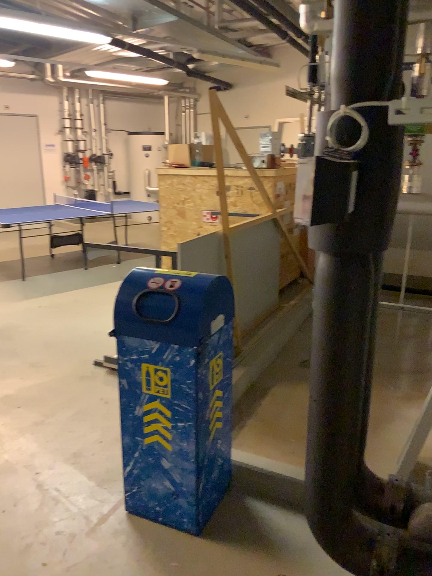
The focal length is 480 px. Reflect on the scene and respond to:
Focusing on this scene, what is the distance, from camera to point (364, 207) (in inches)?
47.8

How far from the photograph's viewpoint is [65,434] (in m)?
2.67

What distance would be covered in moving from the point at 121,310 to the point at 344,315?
0.92m

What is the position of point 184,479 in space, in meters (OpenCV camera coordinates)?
(-0.12, 0.80, 1.94)

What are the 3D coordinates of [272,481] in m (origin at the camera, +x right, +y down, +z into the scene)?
(0.27, 0.93, 2.21)

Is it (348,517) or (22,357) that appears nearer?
(348,517)

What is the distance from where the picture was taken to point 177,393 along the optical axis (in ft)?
6.03

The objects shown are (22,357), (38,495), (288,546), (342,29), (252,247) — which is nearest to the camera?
(342,29)

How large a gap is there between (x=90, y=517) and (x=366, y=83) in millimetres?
1983

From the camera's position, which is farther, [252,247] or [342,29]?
[252,247]

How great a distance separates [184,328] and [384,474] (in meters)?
1.21

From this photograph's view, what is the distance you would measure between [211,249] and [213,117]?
94 centimetres

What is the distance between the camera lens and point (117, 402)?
2912 millimetres

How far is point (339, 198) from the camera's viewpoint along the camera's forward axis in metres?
1.07

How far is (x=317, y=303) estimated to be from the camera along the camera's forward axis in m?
1.35

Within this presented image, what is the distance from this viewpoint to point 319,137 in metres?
1.14

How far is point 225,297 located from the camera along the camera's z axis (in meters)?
1.99

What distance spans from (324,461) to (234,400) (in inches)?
66.5

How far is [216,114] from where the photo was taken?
3340 millimetres

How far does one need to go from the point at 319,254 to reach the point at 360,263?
11cm

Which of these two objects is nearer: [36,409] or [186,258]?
[36,409]

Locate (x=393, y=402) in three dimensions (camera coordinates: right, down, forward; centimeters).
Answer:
(112, 76, 299)

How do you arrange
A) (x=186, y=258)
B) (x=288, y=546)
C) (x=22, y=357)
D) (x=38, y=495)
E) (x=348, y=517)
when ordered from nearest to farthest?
(x=348, y=517)
(x=288, y=546)
(x=38, y=495)
(x=186, y=258)
(x=22, y=357)
